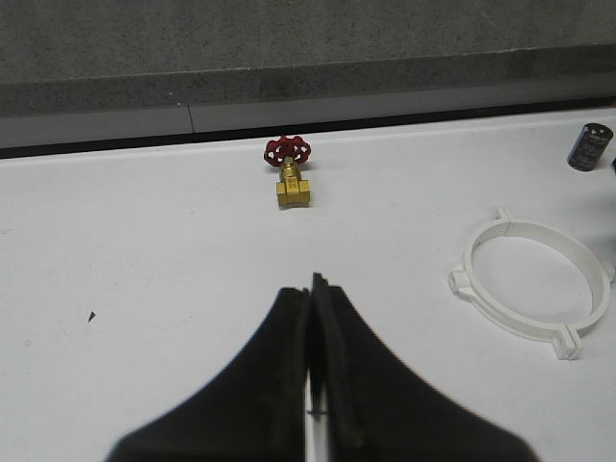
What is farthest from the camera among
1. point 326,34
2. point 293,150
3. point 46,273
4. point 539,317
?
point 326,34

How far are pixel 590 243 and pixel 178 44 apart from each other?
48.3cm

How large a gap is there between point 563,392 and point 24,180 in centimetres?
56.5

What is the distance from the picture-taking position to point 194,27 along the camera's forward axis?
1.873 feet

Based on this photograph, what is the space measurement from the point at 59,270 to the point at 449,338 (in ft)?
1.174

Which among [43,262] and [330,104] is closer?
[43,262]

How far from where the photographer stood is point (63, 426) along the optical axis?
348 mm

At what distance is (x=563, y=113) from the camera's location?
601mm

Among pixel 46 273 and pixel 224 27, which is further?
pixel 224 27

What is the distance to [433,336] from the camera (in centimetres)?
39.4

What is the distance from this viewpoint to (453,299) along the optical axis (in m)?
0.419

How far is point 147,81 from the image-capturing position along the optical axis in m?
0.505

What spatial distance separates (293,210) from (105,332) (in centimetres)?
20.9

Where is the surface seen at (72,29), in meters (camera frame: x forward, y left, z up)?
(0.570, 0.283, 0.216)

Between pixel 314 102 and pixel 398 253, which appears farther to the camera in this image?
pixel 314 102

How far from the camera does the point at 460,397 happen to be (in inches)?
14.15

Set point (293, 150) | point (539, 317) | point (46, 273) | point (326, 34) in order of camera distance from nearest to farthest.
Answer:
point (539, 317) < point (46, 273) < point (293, 150) < point (326, 34)

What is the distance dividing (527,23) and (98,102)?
0.499 m

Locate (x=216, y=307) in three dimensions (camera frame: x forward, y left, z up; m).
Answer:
(0.416, 0.082, -0.086)

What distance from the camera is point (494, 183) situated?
1.698 ft

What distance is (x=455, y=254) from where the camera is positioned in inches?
17.83

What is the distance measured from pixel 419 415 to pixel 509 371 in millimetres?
352

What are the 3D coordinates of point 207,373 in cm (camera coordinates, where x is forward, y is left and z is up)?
(37.4, 8.0, -13.0)
